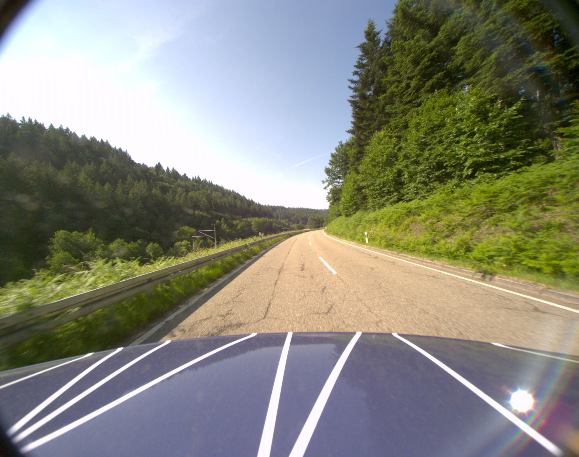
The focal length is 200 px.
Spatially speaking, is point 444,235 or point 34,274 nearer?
point 444,235

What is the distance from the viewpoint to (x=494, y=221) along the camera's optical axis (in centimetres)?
751

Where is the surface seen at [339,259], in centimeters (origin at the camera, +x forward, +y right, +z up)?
(1114, 266, -159)

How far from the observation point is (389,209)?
17.6 metres

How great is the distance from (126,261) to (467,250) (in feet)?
326

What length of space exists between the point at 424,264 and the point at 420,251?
67cm

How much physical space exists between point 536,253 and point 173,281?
920 centimetres

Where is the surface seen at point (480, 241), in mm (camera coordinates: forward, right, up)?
(7334, 6855, -374)

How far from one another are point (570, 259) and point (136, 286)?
921 centimetres

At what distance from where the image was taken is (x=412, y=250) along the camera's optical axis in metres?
9.55

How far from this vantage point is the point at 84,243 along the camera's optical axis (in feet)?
235

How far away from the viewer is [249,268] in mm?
8915

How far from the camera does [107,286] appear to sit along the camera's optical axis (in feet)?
11.4

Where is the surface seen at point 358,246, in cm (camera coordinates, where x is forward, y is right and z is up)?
(1759, 584, -133)

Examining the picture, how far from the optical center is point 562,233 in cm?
530

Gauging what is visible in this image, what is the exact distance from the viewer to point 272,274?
25.0 feet

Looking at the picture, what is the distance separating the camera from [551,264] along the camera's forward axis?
4692 mm

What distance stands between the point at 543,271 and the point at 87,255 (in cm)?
10083

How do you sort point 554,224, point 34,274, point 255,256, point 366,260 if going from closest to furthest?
point 554,224
point 366,260
point 255,256
point 34,274

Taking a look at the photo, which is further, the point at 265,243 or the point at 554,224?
the point at 265,243

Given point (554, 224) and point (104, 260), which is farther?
point (104, 260)

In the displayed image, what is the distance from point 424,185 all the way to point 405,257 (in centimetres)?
763

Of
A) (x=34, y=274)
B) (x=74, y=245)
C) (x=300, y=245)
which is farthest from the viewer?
(x=74, y=245)
